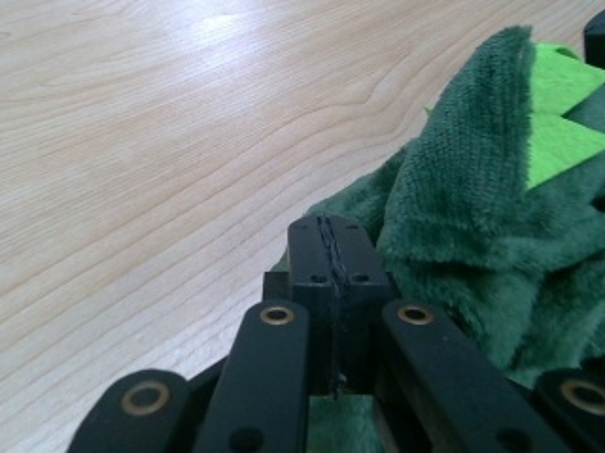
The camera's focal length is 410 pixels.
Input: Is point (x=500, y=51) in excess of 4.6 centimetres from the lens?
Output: Yes
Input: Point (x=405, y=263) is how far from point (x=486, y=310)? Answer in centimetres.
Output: 2.2
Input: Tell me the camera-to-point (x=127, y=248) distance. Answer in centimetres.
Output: 17.5
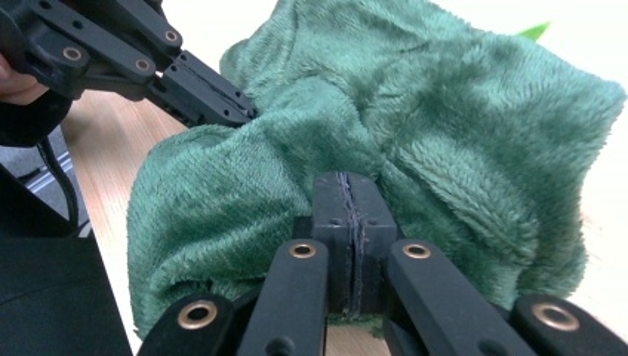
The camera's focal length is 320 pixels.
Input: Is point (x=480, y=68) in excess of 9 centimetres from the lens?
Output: Yes
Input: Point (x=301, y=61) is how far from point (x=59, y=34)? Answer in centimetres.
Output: 9.0
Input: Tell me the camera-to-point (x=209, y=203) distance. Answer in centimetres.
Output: 10.9
